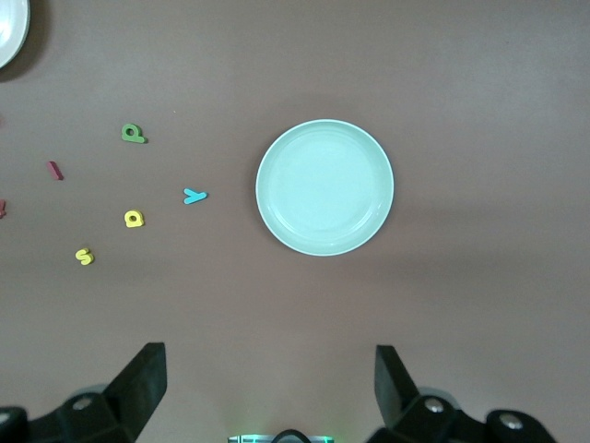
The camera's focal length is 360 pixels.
Relative to the camera, the surface at column 28, row 77 sits at a depth of 494 mm.
The depth at the surface at column 322, row 97 is 504 mm.
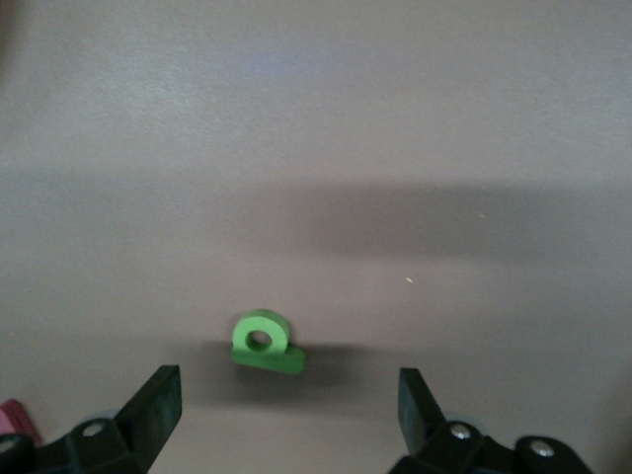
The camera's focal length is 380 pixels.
Relative to the camera, the surface at column 432, row 66 sits at a depth of 147 mm.
The depth at the surface at column 18, row 357 is 180 mm.
